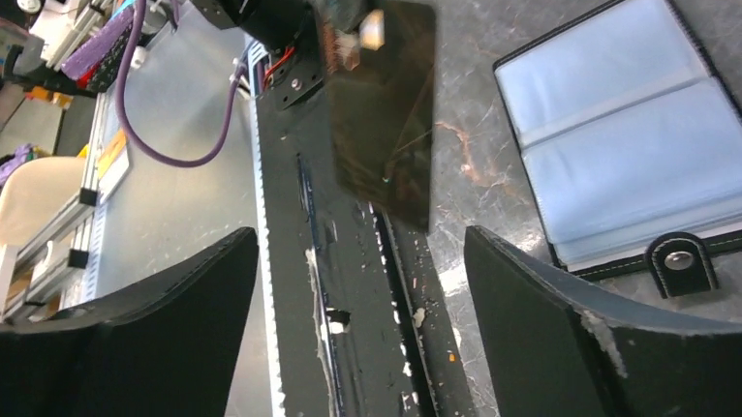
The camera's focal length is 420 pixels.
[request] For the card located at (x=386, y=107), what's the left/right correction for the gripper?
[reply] right: 0.9 centimetres
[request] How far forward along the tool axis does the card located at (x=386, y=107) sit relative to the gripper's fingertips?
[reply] 3.4 centimetres
